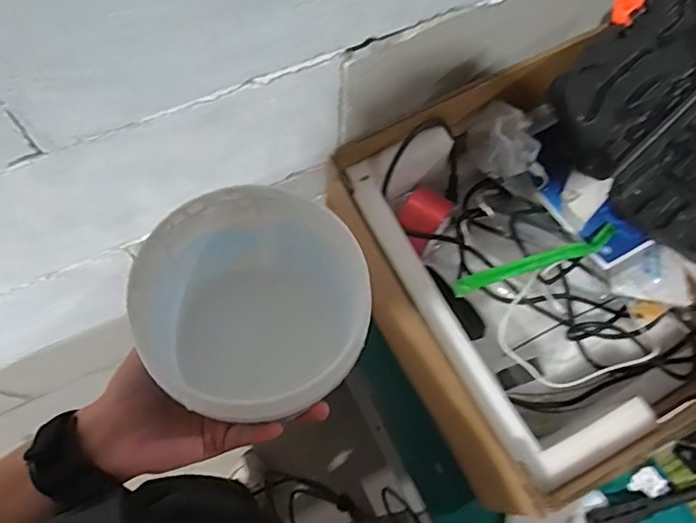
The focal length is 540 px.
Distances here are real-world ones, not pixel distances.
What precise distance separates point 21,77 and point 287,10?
0.677 ft

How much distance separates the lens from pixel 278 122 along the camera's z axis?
1.888 ft

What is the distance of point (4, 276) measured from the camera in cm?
58.8

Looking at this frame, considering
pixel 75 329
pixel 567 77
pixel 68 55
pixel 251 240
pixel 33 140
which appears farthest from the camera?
pixel 75 329

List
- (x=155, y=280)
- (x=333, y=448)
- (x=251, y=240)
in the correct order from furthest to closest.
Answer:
(x=333, y=448) → (x=251, y=240) → (x=155, y=280)

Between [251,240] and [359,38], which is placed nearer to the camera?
[251,240]

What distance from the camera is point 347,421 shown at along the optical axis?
125.2 centimetres

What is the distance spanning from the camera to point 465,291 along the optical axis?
0.531m

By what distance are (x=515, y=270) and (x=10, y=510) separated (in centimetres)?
44.9

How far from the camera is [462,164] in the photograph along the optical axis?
2.288 feet

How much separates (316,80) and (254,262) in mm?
253

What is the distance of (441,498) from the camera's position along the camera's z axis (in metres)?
0.627

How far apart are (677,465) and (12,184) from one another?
2.525 feet

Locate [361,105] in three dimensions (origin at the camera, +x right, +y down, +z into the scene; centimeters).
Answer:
(1.5, -17.7, 61.8)

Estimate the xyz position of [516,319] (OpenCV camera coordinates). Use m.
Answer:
(0.200, 0.068, 0.646)

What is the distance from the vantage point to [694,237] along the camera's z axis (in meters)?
0.602

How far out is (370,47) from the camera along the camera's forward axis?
540 millimetres

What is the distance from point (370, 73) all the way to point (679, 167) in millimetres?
378

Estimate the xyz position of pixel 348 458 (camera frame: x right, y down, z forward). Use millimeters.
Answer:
(1, 453, 1253)

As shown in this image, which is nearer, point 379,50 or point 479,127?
point 379,50

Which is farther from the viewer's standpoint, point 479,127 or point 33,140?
point 479,127

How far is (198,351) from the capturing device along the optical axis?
41.3 centimetres

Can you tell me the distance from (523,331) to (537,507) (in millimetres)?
245
